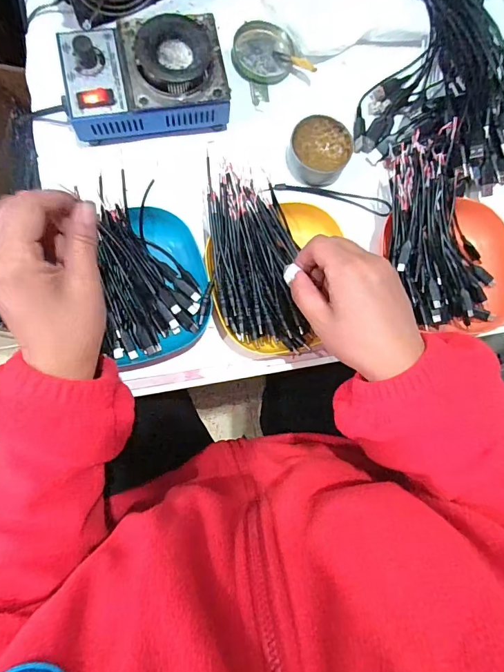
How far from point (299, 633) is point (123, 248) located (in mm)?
325

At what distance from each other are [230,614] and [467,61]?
0.551 meters

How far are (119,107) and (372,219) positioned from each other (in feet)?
0.891

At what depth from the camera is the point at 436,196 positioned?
391 mm

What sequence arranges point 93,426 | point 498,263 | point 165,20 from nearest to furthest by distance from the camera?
point 93,426, point 165,20, point 498,263

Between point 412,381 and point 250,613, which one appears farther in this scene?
point 412,381

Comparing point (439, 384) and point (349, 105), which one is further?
point (349, 105)

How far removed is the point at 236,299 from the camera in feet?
1.215

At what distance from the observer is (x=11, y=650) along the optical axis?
8.27 inches

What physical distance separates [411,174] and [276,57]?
0.199 meters

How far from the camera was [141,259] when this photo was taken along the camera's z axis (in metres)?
0.382

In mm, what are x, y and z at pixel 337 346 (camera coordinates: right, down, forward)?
(65, 8, 301)

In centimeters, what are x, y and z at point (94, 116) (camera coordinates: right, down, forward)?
(-14.5, -20.3, 37.4)

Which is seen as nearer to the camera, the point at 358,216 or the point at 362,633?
the point at 362,633

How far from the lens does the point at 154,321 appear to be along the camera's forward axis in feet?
1.238

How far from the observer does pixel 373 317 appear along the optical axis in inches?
11.12

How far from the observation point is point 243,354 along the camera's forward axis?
39.4 centimetres

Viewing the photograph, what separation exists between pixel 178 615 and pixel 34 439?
137 millimetres

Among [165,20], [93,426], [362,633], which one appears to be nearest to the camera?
[362,633]

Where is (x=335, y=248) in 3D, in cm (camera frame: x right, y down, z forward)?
(6.1, -6.4, 29.4)

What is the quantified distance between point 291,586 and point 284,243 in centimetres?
27.8

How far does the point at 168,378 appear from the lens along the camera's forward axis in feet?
1.252

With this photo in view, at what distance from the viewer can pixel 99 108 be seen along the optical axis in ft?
1.222
